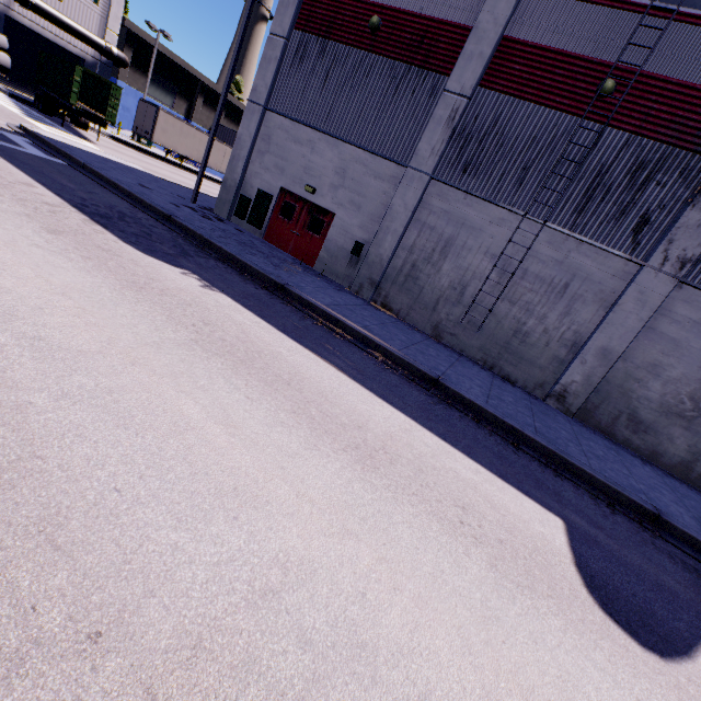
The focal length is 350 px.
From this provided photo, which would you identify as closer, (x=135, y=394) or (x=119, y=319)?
(x=135, y=394)

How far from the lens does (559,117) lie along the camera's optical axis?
10688 millimetres

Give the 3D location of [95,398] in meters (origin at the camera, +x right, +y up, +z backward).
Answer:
(-2.56, -0.48, -3.53)

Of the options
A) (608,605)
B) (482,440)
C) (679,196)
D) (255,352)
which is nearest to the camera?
(608,605)

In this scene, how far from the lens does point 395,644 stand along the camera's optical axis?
268 cm

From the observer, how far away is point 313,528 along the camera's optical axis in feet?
10.8

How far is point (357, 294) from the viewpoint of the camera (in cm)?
1391

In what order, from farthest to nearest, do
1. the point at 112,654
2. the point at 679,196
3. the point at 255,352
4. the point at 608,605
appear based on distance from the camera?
the point at 679,196
the point at 255,352
the point at 608,605
the point at 112,654

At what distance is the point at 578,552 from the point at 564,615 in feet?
5.02

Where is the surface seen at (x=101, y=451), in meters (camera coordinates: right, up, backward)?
(-2.15, -0.87, -3.02)

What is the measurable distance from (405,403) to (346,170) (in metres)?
10.6

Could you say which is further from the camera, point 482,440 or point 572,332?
point 572,332

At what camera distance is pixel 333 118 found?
13.7 metres

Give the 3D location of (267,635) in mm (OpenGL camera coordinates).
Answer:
(-554, -1913, -2350)

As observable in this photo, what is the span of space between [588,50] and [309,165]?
9.63 m

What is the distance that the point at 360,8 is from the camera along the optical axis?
12.7 m

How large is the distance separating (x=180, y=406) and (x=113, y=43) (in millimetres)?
41281

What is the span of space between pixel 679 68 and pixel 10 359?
15655mm

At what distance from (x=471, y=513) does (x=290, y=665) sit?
3.11 metres

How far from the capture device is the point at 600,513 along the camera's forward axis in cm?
646

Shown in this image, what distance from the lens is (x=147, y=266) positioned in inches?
289

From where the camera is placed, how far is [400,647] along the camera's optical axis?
105 inches
